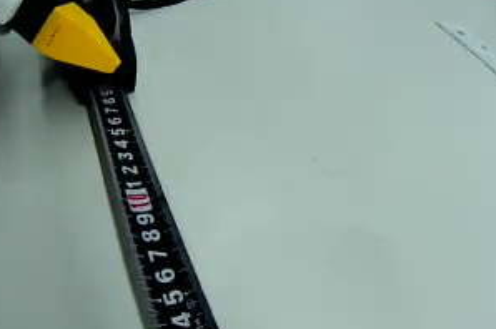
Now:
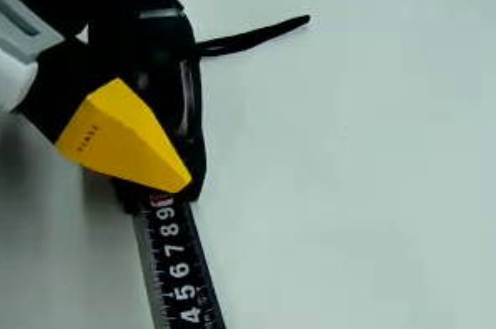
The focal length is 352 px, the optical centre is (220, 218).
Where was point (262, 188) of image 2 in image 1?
[182, 83]
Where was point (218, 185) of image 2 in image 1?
[149, 84]
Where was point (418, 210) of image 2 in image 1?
[310, 92]
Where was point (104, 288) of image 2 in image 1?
[62, 152]
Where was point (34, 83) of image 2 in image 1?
[21, 5]
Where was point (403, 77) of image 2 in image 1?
[308, 14]
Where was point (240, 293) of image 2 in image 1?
[164, 143]
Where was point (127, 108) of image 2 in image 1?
[79, 17]
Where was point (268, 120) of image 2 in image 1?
[190, 45]
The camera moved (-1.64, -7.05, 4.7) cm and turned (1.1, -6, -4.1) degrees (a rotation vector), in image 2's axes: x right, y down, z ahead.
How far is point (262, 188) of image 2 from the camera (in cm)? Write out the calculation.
Match in image 1: (182, 83)
Lens distortion: too large to triangulate
Depth ≈ 17.4 cm
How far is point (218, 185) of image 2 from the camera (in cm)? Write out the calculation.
Match in image 1: (149, 84)
Lens distortion: too large to triangulate
Depth ≈ 17.5 cm
